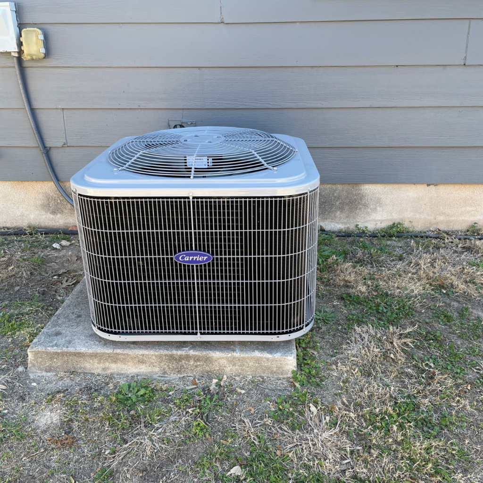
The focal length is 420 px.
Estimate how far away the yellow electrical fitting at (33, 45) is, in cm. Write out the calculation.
Opposite edges: (33, 28), (33, 59)
Physical size ≈ 24.0 cm
Size in the image = 59 - 28 = 31 px
Distance = focal length * physical size / size in the image = 420 * 24.0 / 31 = 325.2 cm
